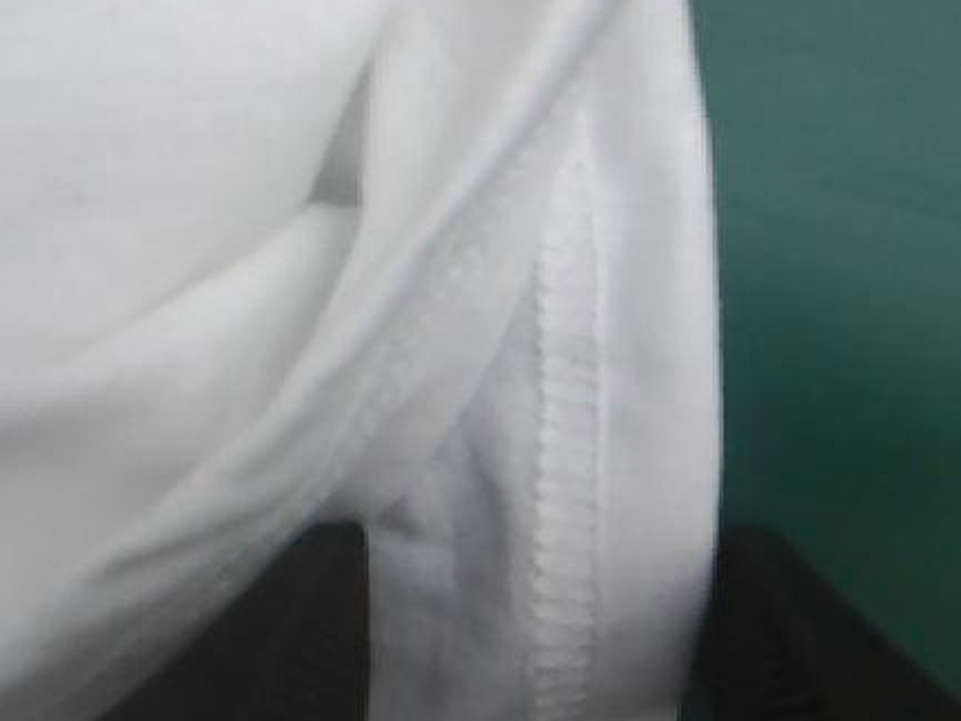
1. gripper-frame offset to the stitched hem at (560, 480)?
0.2 centimetres right, 2.0 centimetres up and 0.7 centimetres back
